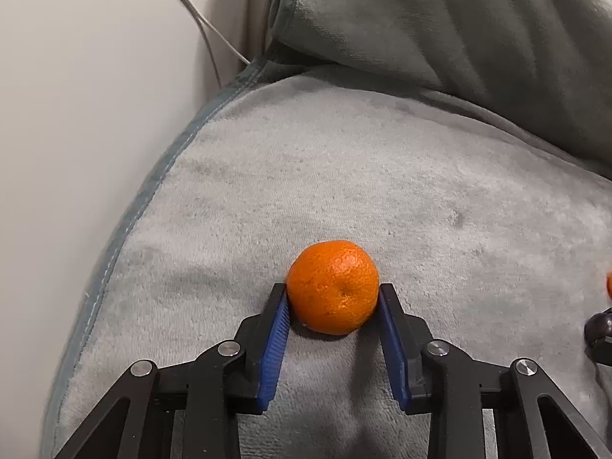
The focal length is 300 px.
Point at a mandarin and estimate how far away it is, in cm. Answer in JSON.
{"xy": [333, 293], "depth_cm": 10.1}
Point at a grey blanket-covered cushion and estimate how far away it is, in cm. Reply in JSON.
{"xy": [485, 14], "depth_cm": 18.3}
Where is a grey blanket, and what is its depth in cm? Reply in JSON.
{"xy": [388, 194], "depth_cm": 17.0}
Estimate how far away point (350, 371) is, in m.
0.105
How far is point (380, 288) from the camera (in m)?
0.119
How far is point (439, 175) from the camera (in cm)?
19.0
